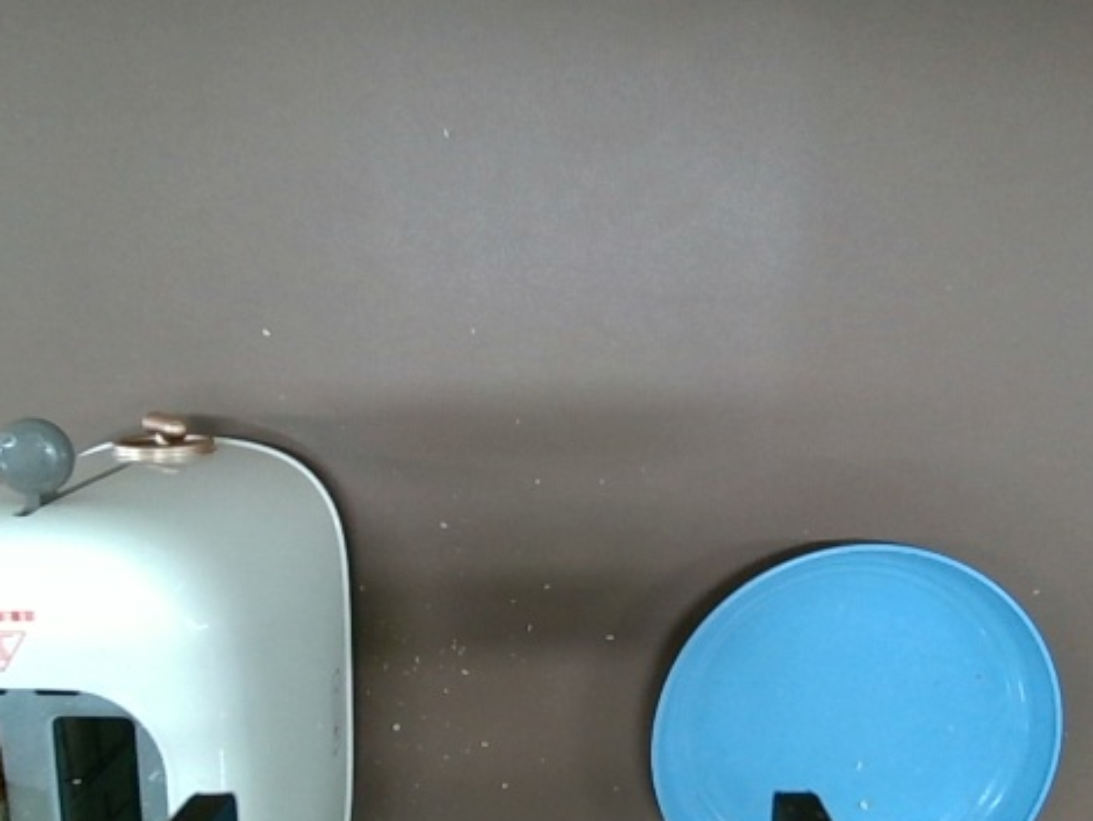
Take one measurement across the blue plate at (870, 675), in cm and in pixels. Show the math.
Actual size ≈ 19.8 cm
Edge pixels: (655, 739), (1061, 712)
Size in the image = sqrt((1061 - 655)^2 + (739 - 712)^2) = 407 px
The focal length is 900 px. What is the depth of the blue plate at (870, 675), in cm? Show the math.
Depth = focal length * actual size / size in the image = 900 * 19.8 / 407 = 43.8 cm
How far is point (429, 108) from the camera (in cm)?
39.4
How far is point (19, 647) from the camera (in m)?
0.262
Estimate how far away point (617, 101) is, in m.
0.397
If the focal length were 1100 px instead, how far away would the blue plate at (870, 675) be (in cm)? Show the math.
Depth = focal length * actual size / size in the image = 1100 * 19.8 / 407 = 53.5 cm
